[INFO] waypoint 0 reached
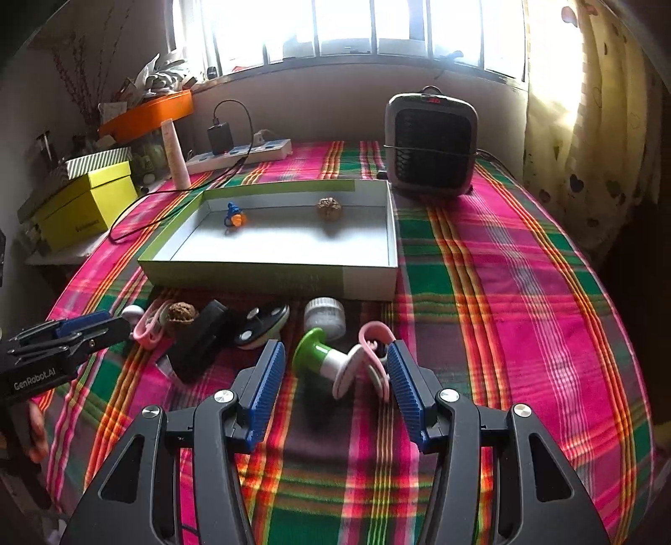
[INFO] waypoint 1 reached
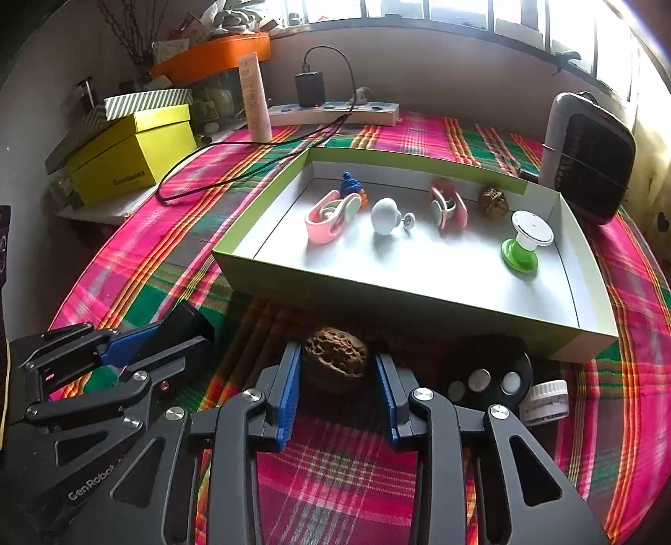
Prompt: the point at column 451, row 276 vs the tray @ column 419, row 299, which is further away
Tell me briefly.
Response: Farther: the point at column 451, row 276

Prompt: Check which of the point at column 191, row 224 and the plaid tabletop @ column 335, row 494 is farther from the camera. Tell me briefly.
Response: The point at column 191, row 224, it's more distant.

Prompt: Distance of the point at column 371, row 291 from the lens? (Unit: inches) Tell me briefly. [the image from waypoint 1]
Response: I'd estimate 4.4 inches.

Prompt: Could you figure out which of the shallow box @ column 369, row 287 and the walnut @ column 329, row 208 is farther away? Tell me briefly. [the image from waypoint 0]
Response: The walnut is further away.

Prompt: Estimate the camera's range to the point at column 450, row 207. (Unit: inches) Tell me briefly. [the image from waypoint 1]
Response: That's 7.2 inches.

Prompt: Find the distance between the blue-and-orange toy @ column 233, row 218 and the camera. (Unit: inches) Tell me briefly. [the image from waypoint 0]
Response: Estimated at 10.9 inches.

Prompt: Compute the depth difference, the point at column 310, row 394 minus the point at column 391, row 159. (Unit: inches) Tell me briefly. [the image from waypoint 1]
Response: -3.3 inches, approximately.

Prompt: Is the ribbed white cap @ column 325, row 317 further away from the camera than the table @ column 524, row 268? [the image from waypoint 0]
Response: No

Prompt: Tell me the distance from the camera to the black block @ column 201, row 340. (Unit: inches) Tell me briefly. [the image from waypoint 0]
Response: Close to 6.0 inches.

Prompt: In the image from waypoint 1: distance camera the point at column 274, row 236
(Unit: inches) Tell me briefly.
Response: The depth is 7.4 inches.

